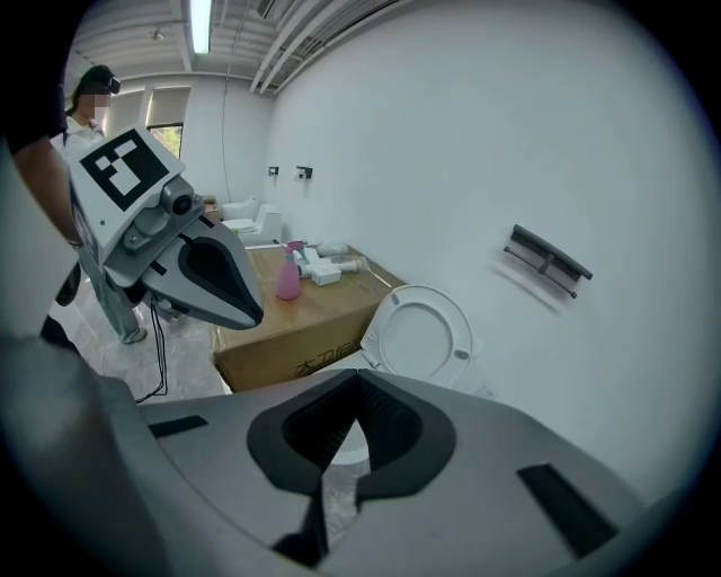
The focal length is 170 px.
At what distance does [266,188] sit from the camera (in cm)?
245.7

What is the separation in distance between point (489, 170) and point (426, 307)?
1.894ft

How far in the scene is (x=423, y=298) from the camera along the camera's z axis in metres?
0.515

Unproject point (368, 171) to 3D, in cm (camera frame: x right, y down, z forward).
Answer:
(5.9, -68.9, 90.5)

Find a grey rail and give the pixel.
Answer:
(549, 262)

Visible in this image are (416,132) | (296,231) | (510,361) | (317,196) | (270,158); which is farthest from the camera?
(270,158)

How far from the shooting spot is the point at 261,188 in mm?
2673

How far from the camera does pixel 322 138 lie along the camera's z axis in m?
1.171

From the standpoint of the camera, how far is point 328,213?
127.3 centimetres

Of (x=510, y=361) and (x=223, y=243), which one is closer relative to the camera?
(x=223, y=243)

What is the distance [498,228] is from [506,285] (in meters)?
0.216

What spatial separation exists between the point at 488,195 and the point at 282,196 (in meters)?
2.237

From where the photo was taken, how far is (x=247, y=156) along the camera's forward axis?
2.313m

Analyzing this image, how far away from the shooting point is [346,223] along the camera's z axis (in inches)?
44.83

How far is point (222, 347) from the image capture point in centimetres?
34.3

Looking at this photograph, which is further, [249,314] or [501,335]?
[501,335]

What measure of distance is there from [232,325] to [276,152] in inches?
117.30

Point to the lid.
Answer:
(419,334)

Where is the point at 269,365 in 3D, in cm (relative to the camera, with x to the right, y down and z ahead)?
(-27.8, 24.5, 46.9)
